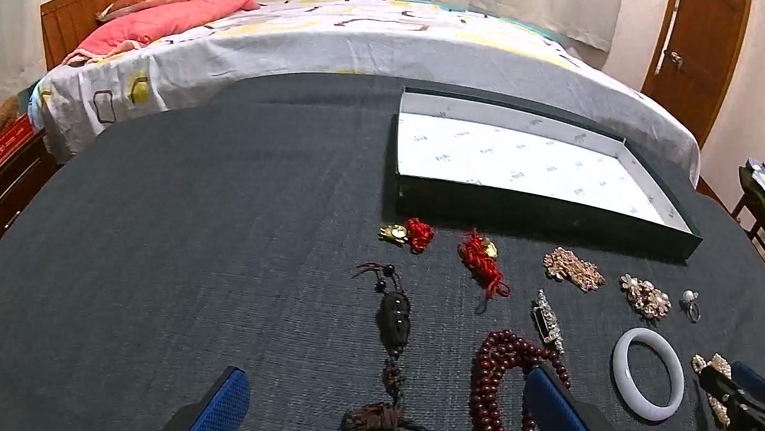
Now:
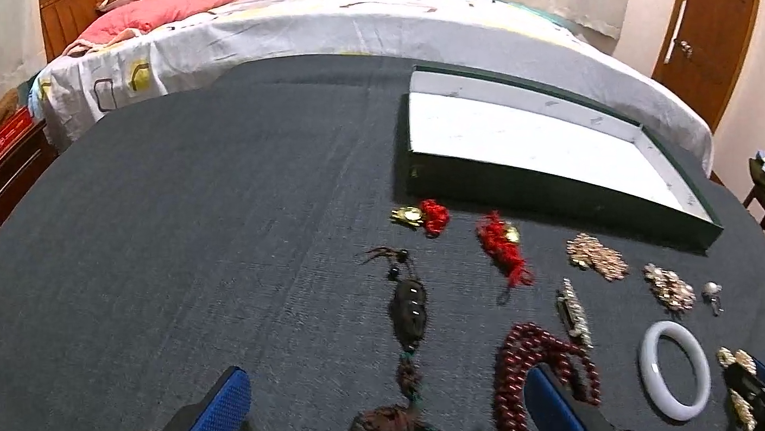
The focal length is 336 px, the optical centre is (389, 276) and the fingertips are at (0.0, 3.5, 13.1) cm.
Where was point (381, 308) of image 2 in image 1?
[369, 318]
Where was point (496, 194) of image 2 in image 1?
[478, 212]
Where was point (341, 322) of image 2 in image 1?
[333, 329]
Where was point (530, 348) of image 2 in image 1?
[505, 353]
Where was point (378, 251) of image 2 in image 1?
[367, 266]
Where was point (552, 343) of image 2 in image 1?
[526, 348]
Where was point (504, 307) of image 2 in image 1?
[482, 317]
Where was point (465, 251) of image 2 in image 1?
[447, 265]
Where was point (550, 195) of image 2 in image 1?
[530, 212]
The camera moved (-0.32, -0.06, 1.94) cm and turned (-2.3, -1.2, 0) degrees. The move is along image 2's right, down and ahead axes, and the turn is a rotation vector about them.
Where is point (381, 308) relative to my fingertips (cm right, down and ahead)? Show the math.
Match in image 1: (369, 318)
Lens distortion: small
With the camera's turn undone = (369, 318) rotated by (2.3, 1.2, 0) degrees = (376, 304)
Parallax in x = 376 - 381 = -5 px, too small to triangulate
Estimated depth ≈ 17.2 cm
Right of the camera = (x - centre x) × depth / focal length = (381 - 389) × 17.2 / 336 = -0.4 cm
Down from the camera = (y - centre y) × depth / focal length = (308 - 276) × 17.2 / 336 = 1.6 cm
From the fingertips = (right, down, depth) - fingertips = (-0.4, 1.6, 17.2) - (0.0, 3.5, 13.1) = (-0.4, -1.9, 4.1) cm
Would the fingertips close on that exact spot? no
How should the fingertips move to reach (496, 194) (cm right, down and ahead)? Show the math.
Match in image 1: (478, 212)
Lens distortion: too large to triangulate
Estimated depth ≈ 22.2 cm
Right of the camera ≈ 7.5 cm
Down from the camera ≈ -5.7 cm
From the fingertips = (right, down, depth) - fingertips = (7.5, -5.7, 22.2) - (0.0, 3.5, 13.1) = (7.5, -9.2, 9.1) cm
Would the fingertips close on that exact spot? no
